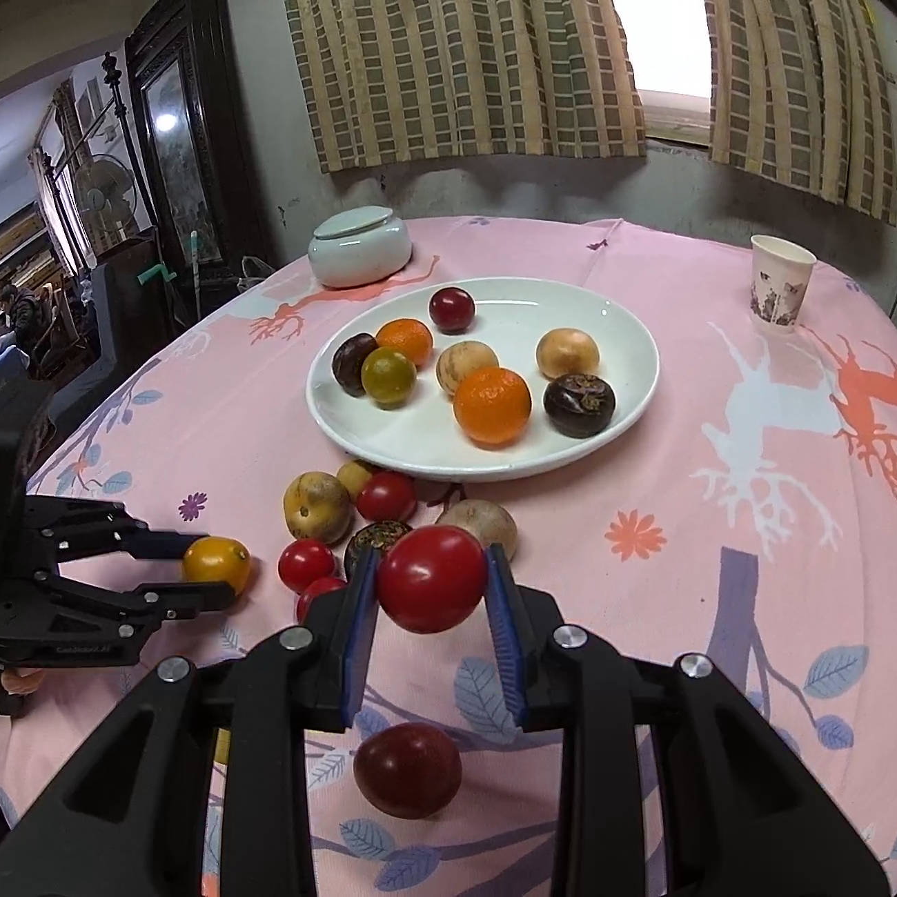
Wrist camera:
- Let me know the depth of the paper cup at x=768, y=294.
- Approximately 11.3 inches.
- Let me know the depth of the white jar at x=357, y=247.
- Approximately 18.6 inches.
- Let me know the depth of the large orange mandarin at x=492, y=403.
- Approximately 9.3 inches.
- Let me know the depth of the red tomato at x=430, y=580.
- Approximately 4.2 inches.
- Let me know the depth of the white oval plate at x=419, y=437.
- Approximately 10.9 inches.
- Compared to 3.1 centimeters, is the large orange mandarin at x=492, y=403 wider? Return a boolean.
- True
